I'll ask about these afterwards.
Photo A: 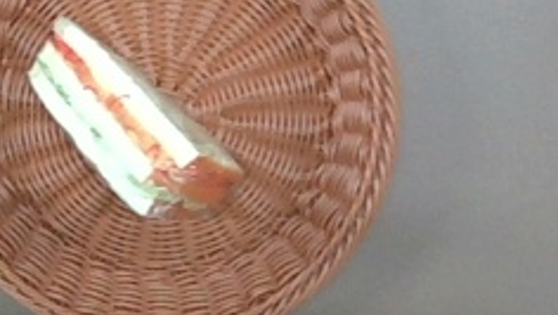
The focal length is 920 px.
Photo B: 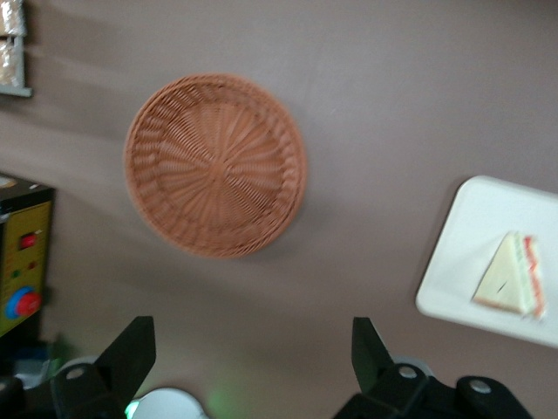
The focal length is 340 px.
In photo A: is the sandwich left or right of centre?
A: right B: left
B
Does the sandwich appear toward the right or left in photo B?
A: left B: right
B
